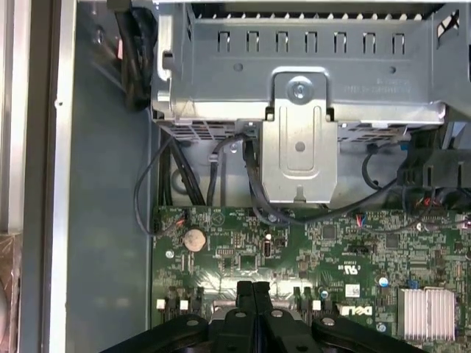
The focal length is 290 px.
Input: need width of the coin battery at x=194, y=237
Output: 0.020m.
